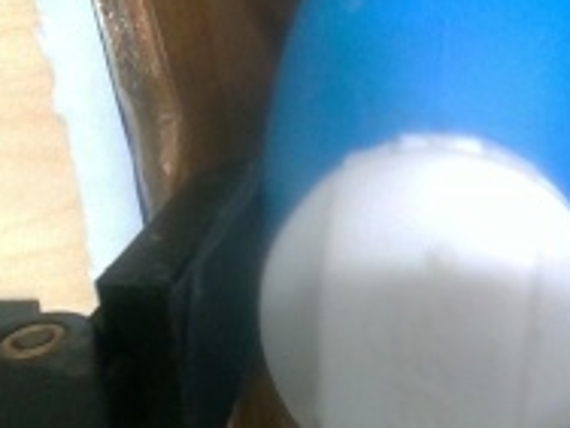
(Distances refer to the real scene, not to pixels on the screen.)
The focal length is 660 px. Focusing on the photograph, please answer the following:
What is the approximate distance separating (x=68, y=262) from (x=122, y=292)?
26.8 cm

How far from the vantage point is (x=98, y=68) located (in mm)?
284

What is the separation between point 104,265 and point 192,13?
0.698 ft

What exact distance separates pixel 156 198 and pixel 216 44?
3.8 cm

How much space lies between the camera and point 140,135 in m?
0.097

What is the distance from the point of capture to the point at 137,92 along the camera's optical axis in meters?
0.096

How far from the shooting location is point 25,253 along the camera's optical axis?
0.333 metres

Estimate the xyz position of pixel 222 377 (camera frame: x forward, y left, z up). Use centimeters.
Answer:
(8.1, 0.7, -1.9)

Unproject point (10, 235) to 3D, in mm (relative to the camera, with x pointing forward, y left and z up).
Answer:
(334, 124, -9)

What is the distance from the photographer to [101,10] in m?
0.092

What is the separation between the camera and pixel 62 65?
29.0 cm

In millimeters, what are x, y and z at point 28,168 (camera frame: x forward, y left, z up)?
(321, 113, 21)

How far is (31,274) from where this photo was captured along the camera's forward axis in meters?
0.334

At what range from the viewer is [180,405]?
0.074 meters

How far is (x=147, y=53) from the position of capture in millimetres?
96
